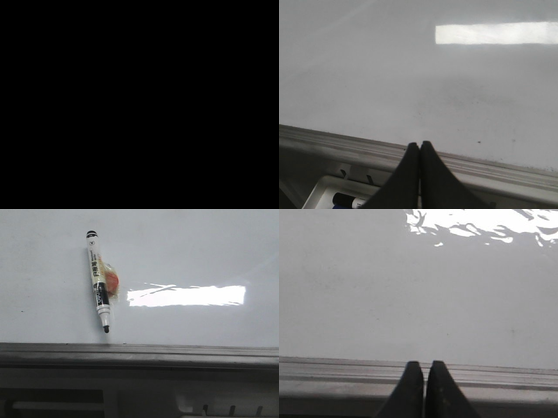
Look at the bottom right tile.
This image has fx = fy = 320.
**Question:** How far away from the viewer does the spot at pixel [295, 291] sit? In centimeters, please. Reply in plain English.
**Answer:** Measured from the camera, the spot at pixel [295, 291] is 17 cm away.

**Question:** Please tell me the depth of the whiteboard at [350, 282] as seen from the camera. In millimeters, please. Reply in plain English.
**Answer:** The whiteboard at [350, 282] has a depth from the camera of 173 mm.

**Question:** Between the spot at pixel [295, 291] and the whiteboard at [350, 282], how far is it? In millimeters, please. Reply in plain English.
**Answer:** The 3D distance between the whiteboard at [350, 282] and the spot at pixel [295, 291] comes to 29 mm.

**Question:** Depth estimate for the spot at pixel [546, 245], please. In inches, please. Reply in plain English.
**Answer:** Looking through the camera, the spot at pixel [546, 245] is about 7 in away.

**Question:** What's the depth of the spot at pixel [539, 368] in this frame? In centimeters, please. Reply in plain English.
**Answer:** From the lens, the spot at pixel [539, 368] is about 18 cm away.

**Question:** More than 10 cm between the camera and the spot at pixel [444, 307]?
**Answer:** yes

